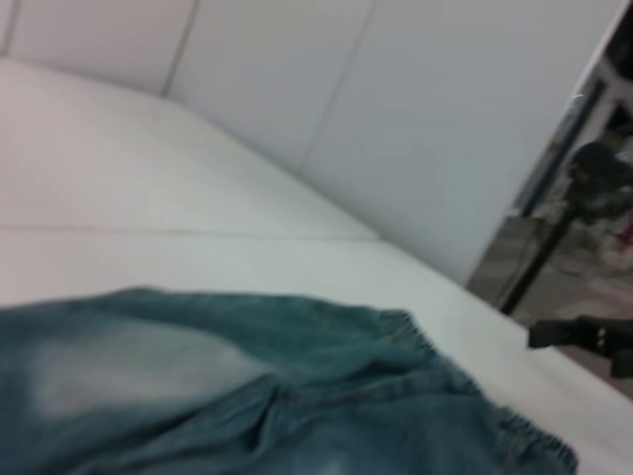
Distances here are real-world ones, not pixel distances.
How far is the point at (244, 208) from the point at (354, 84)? 41.1 centimeters
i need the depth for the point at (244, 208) 83.0 centimeters
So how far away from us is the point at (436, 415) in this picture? 46.7 centimeters
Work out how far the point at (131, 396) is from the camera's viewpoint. 34.3 centimeters
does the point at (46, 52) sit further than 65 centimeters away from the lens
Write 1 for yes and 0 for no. 1
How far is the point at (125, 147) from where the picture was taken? 83.9 centimeters
